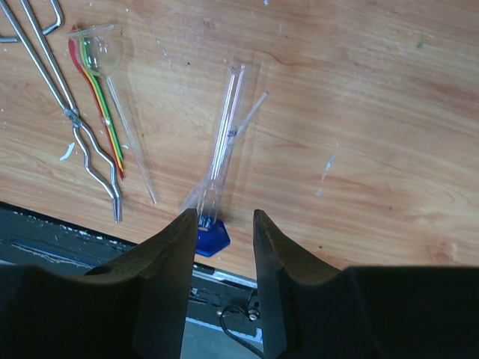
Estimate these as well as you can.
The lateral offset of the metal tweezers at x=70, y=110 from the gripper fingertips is 15 centimetres left.
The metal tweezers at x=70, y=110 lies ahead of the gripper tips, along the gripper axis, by 14 centimetres.
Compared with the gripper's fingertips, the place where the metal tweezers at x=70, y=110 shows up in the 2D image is higher.
